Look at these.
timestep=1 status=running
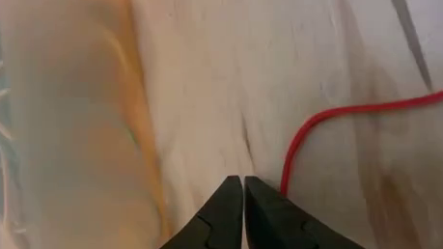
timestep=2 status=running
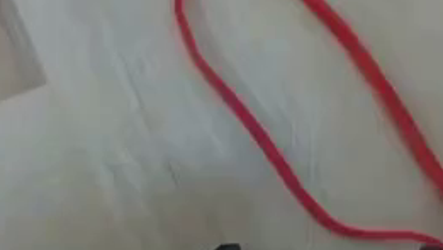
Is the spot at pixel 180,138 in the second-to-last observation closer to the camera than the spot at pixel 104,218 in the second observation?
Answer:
no
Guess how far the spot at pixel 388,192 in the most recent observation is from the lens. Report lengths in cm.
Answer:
11.2 cm
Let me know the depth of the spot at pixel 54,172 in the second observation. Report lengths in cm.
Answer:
10.8 cm
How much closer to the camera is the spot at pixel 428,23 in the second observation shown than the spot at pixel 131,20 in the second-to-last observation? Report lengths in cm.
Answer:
2.5 cm
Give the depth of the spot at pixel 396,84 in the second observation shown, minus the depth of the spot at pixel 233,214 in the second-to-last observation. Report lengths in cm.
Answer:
4.2 cm
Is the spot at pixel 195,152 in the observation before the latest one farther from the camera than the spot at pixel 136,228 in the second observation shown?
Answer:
yes
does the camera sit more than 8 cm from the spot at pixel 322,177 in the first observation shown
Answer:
yes
